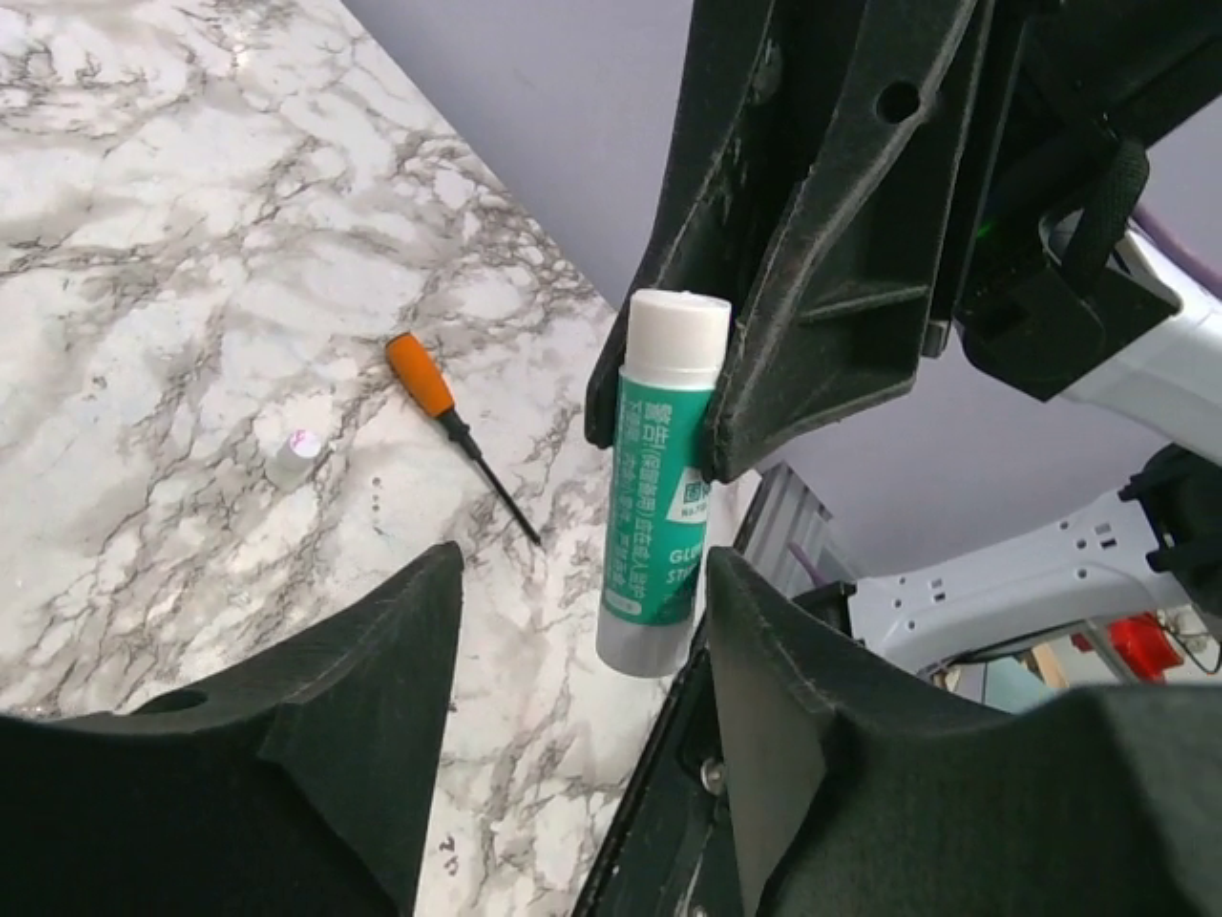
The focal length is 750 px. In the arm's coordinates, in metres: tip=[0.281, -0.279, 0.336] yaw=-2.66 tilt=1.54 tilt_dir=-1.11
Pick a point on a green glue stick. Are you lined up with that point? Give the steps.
Green glue stick: pixel (676, 329)
Spot straight below the gripper: (583, 562)
Error right in the picture ≈ -0.015 m (as if seen from straight overhead; perspective puts the point's pixel right of the landing spot)
Error up in the picture ≈ 0.019 m
Picture right, in the arm's axes = (cos(yaw), sin(yaw)) = (cos(-2.66), sin(-2.66)) = (-0.886, -0.463)
Picture up, in the arm's axes = (-sin(yaw), cos(yaw)) = (0.463, -0.886)
Move = error right × picture right + error up × picture up = -0.015 × (-0.886, -0.463) + 0.019 × (0.463, -0.886) = (0.022, -0.010) m
New position = tip + move = (0.281, -0.279) + (0.022, -0.010) = (0.303, -0.289) m
Length of the move = √(0.022² + (-0.010)²) = 0.024 m
Lined up (within 0.02 m)? 0.024 ≥ 0.02, so no
